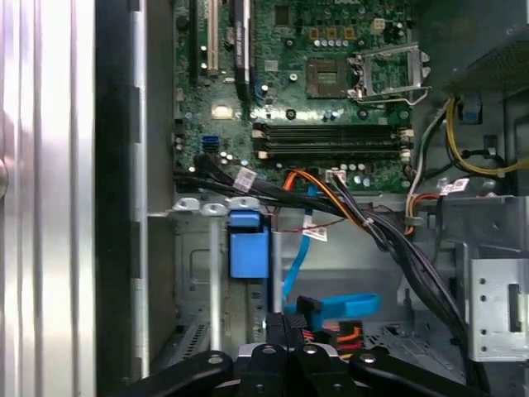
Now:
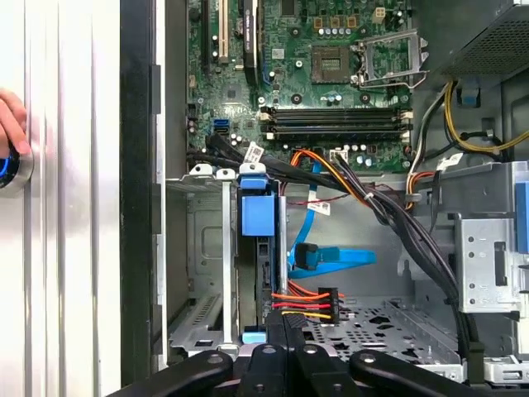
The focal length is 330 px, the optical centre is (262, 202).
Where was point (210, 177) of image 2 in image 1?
[197, 211]
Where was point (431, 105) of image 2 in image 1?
[432, 122]
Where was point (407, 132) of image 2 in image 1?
[408, 151]
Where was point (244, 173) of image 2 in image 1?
[234, 208]
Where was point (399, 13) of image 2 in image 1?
[399, 25]
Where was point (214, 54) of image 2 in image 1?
[203, 65]
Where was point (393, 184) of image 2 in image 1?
[391, 204]
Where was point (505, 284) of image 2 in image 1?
[519, 329]
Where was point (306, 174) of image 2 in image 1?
[301, 198]
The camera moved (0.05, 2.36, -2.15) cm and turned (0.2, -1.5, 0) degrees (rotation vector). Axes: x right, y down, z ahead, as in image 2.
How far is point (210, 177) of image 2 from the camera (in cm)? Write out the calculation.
In image 1: (197, 211)
Lens distortion: small
Corrected for the turn = (197, 211) rotated by (-0.2, 1.5, 0) degrees = (206, 212)
Parallax in y = 212 - 177 = 35 px
Pixels from centre = 212 - 202 = 10 px
Depth = (focal length * move down - pixels from centre * move ahead) / parallax = (330 * 2.36 - 10 * (-2.15)) / 35 = (778.8 - (-21.5)) / 35 = 800.3 / 35 = 22.9 cm
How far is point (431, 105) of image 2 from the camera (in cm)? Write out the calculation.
In image 1: (432, 122)
Lens distortion: small
Corrected for the turn = (432, 122) rotated by (-0.2, 1.5, 0) degrees = (443, 122)
Parallax in y = 122 - 105 = 17 px
Pixels from centre = 122 - 202 = -80 px
Depth = (focal length * move down - pixels from centre * move ahead) / parallax = (330 * 2.36 - (-80) * (-2.15)) / 17 = (778.8 - 172) / 17 = 606.8 / 17 = 35.7 cm
